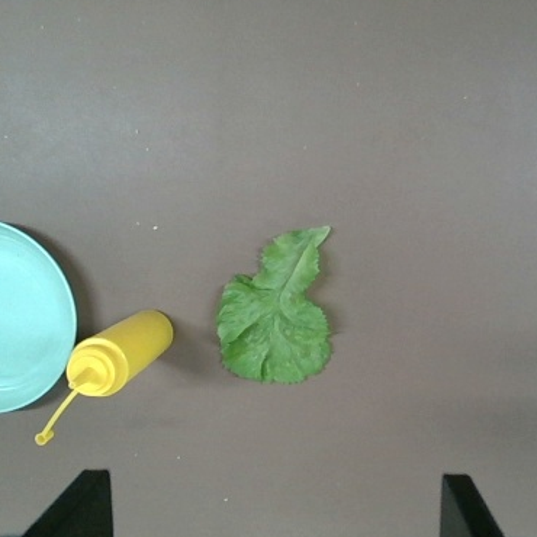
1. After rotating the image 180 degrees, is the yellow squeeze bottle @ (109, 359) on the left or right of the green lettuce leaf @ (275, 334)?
right
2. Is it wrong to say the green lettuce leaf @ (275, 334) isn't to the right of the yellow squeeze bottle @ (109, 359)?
yes
